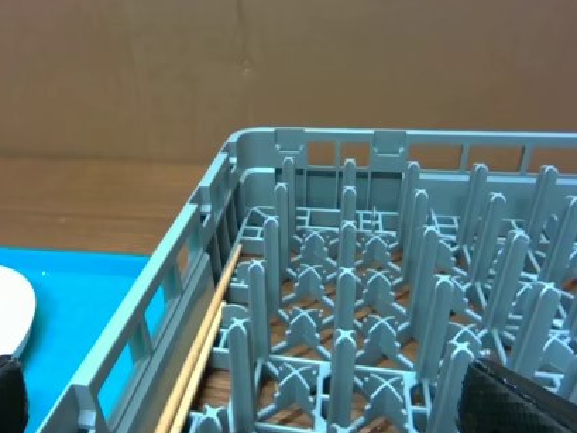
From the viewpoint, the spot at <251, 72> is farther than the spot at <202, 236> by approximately twenty-four centimetres.
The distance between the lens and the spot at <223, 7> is fifty-four centimetres.
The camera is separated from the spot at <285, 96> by fifty-eight centimetres.
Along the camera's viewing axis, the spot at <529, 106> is fifty-five centimetres out.
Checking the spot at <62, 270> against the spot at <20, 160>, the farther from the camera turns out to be the spot at <20, 160>.
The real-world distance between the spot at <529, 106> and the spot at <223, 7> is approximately thirty-seven centimetres.
